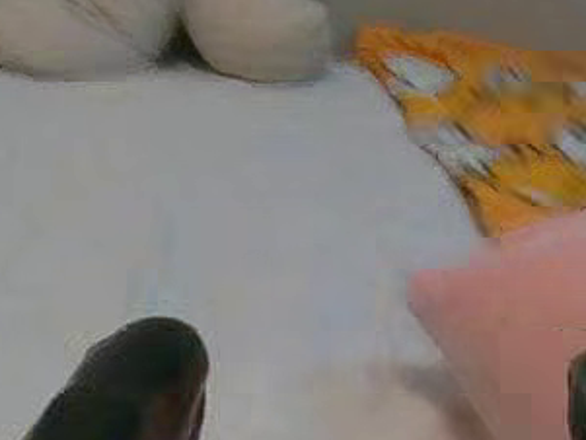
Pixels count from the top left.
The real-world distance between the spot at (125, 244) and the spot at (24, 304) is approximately 11.0 centimeters.
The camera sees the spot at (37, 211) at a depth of 63.6 centimeters.
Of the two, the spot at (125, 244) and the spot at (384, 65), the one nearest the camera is the spot at (125, 244).
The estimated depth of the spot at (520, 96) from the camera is 104.8 centimeters.
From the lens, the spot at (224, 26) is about 104.8 centimeters away.
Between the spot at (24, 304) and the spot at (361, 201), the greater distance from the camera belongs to the spot at (361, 201).
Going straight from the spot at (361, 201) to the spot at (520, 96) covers 43.7 centimeters.
